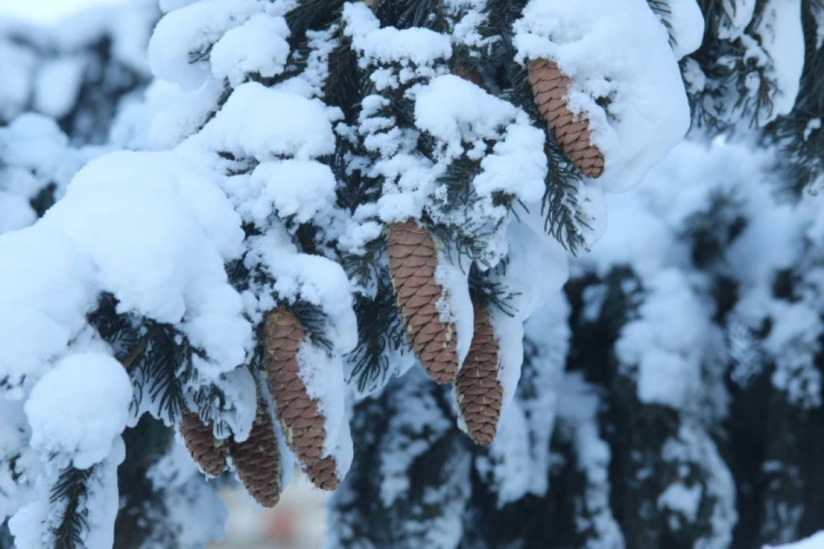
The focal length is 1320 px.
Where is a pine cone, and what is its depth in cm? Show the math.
Pixel: (422, 300)
Opposite edges: (402, 223), (443, 383)
Size in the image = √((443 - 402)² + (383 - 223)²) = 165 px
Physical size ≈ 11.5 cm
Depth = focal length × physical size / size in the image = 1320 × 11.5 / 165 = 92.0 cm
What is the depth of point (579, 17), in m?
0.977
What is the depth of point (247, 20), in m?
1.077
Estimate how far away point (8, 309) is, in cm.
81.3
